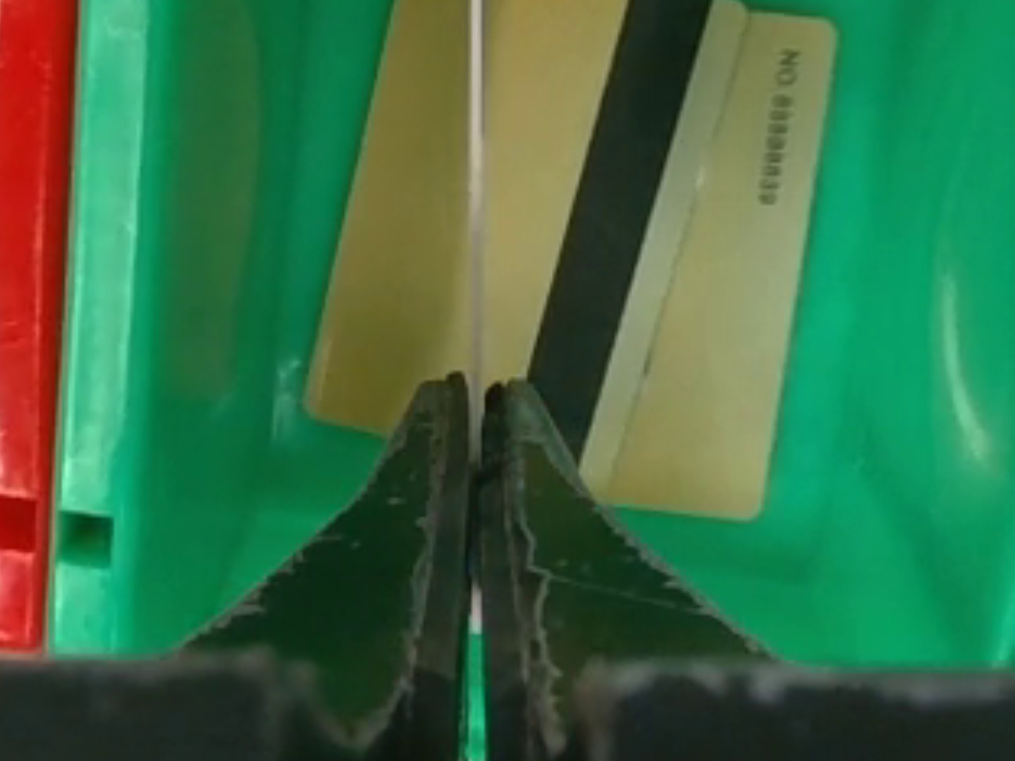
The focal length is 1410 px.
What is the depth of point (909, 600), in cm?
19.1
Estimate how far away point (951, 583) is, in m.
0.18
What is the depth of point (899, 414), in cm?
20.3
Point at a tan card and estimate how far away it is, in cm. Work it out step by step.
Pixel: (694, 456)
Edges: (671, 509), (753, 15)
Size in the image = sqrt((753 - 671)^2 + (509 - 15)^2) = 501 px
True size ≈ 8.4 cm
Distance = focal length * true size / size in the image = 1410 * 8.4 / 501 = 23.6 cm
